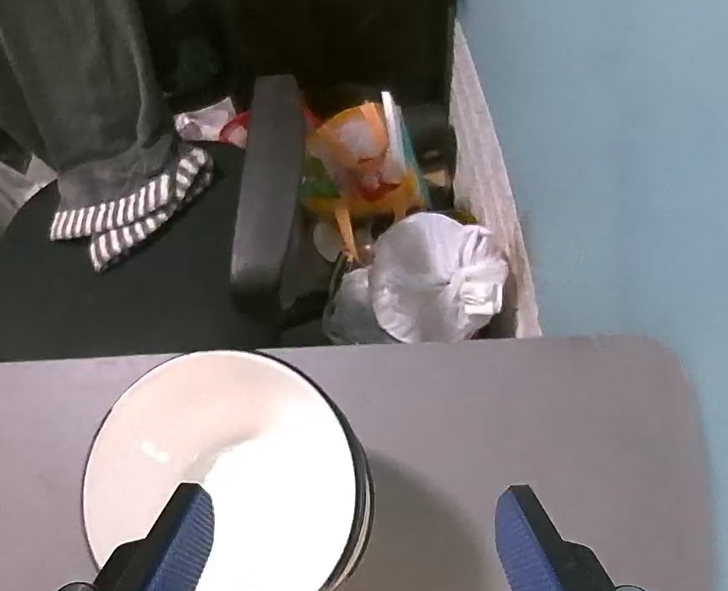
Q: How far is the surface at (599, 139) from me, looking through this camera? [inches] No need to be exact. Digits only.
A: 15
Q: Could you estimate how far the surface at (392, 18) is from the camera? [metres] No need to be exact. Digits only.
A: 0.87
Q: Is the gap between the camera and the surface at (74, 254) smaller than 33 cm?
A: No.
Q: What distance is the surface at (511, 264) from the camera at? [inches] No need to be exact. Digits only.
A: 27
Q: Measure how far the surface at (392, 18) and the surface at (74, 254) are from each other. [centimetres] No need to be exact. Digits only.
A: 67
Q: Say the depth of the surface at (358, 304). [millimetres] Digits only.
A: 761
